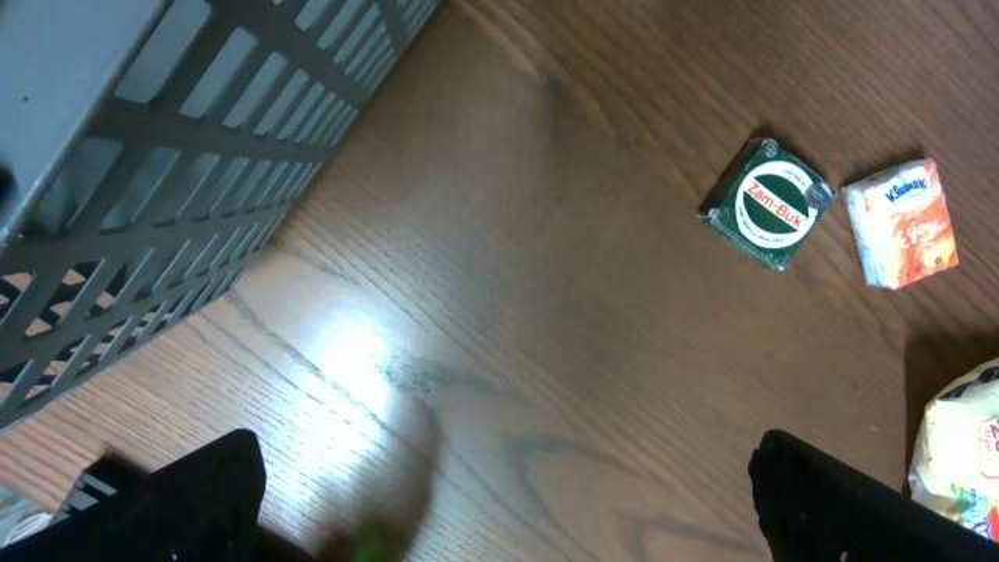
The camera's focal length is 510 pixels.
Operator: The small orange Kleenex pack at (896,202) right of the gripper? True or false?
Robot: True.
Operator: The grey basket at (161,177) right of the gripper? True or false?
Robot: False.
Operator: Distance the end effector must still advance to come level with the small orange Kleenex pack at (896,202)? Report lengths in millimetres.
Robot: Approximately 241 mm.
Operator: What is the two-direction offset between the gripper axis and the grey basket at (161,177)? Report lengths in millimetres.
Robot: Left: 96 mm, up: 36 mm.
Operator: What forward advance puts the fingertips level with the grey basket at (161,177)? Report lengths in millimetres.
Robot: Approximately 70 mm.
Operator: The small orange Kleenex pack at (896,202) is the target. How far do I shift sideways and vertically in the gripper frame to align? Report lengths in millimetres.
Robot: Right: 252 mm, down: 23 mm.
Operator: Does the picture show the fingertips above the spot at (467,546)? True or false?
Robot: True.
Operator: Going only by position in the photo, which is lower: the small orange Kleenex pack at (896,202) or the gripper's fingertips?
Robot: The gripper's fingertips.
